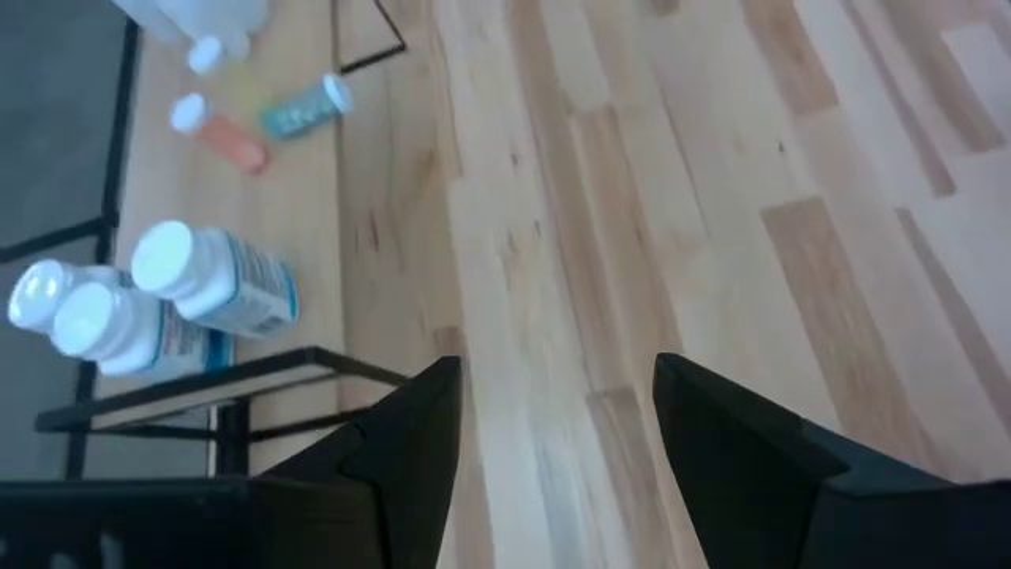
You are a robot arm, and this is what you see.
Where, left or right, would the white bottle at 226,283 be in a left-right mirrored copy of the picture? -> right
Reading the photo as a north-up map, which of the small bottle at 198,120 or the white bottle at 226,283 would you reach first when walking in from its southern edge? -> the white bottle
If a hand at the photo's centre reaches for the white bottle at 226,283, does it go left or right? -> left
